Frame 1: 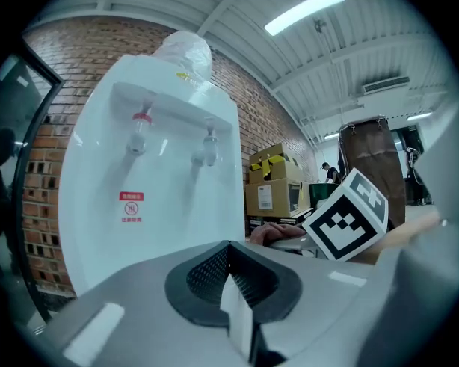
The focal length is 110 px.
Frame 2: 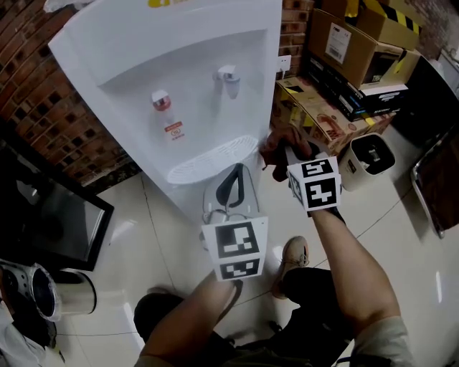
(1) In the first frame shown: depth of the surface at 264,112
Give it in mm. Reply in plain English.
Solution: Around 1331 mm.
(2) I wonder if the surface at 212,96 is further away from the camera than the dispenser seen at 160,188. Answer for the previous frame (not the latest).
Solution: yes
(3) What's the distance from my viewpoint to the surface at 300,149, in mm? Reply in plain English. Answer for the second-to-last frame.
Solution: 2246 mm, roughly.
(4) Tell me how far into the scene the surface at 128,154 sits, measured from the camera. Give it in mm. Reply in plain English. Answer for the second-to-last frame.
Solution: Close to 129 mm.
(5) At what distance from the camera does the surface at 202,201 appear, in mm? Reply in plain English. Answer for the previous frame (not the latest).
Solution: Depth: 203 mm.
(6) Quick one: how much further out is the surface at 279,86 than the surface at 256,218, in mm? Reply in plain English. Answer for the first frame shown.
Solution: by 971 mm
